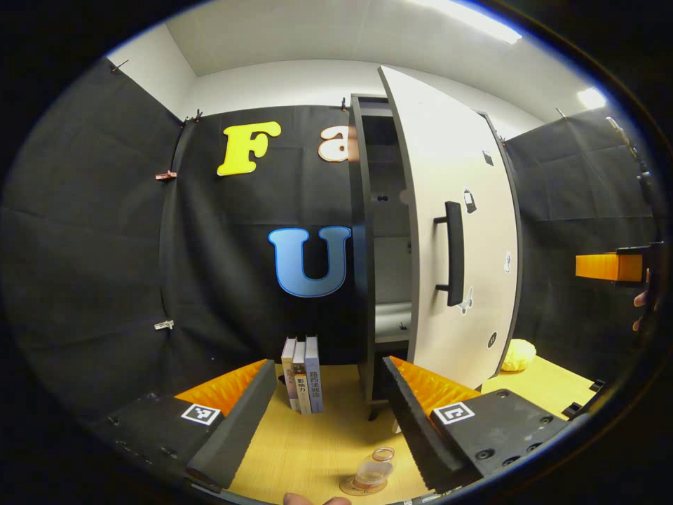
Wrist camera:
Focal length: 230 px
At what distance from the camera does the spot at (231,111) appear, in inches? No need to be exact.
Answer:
33
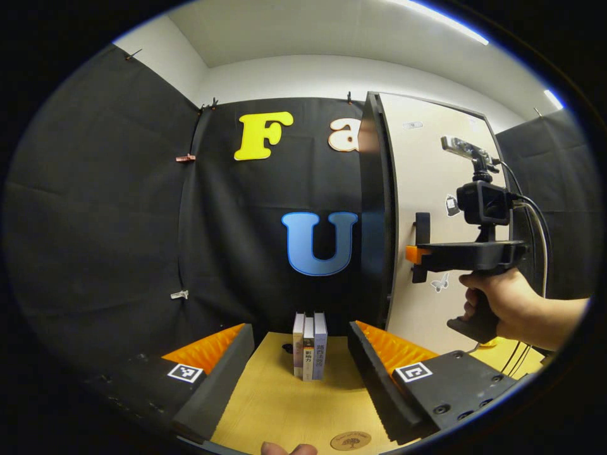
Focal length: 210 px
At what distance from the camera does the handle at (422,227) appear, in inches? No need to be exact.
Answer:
14
